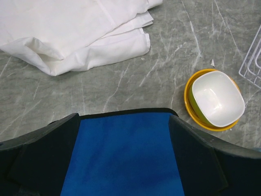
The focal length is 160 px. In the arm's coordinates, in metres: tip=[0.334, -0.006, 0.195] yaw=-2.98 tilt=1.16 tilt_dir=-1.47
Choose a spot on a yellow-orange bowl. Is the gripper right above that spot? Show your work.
Yellow-orange bowl: pixel (190, 108)
Spot straight below the gripper: (114, 131)
Offset right in the picture ≈ 0.142 m
Offset up in the picture ≈ 0.045 m
Picture right, in the arm's axes = (cos(yaw), sin(yaw)) = (cos(-2.98), sin(-2.98)) = (-0.987, -0.161)
Picture up, in the arm's axes = (-sin(yaw), cos(yaw)) = (0.161, -0.987)
Move = offset right × picture right + offset up × picture up = 0.142 × (-0.987, -0.161) + 0.045 × (0.161, -0.987) = (-0.133, -0.067) m
New position = tip + move = (0.334, -0.006) + (-0.133, -0.067) = (0.201, -0.073) m
Length of the move = √((-0.133)² + (-0.067)²) = 0.149 m
Lined up (within 0.02 m)? 0.149 ≥ 0.02, so no
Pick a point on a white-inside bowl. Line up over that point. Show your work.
White-inside bowl: pixel (217, 99)
Spot straight below the gripper: (114, 131)
Offset right in the picture ≈ 0.218 m
Offset up in the picture ≈ 0.071 m
Picture right, in the arm's axes = (cos(yaw), sin(yaw)) = (cos(-2.98), sin(-2.98)) = (-0.987, -0.161)
Picture up, in the arm's axes = (-sin(yaw), cos(yaw)) = (0.161, -0.987)
Move = offset right × picture right + offset up × picture up = 0.218 × (-0.987, -0.161) + 0.071 × (0.161, -0.987) = (-0.204, -0.105) m
New position = tip + move = (0.334, -0.006) + (-0.204, -0.105) = (0.130, -0.111) m
Length of the move = √((-0.204)² + (-0.105)²) = 0.229 m
Lined up before the move (within 0.02 m)? 0.229 ≥ 0.02, so no
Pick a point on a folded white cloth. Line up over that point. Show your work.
Folded white cloth: pixel (78, 33)
Spot straight below the gripper: (114, 131)
Offset right in the picture ≈ -0.088 m
Offset up in the picture ≈ 0.203 m
Picture right, in the arm's axes = (cos(yaw), sin(yaw)) = (cos(-2.98), sin(-2.98)) = (-0.987, -0.161)
Picture up, in the arm's axes = (-sin(yaw), cos(yaw)) = (0.161, -0.987)
Move = offset right × picture right + offset up × picture up = -0.088 × (-0.987, -0.161) + 0.203 × (0.161, -0.987) = (0.120, -0.186) m
New position = tip + move = (0.334, -0.006) + (0.120, -0.186) = (0.454, -0.192) m
Length of the move = √(0.120² + (-0.186)²) = 0.221 m
Lined up before the move (within 0.02 m)? 0.221 ≥ 0.02, so no
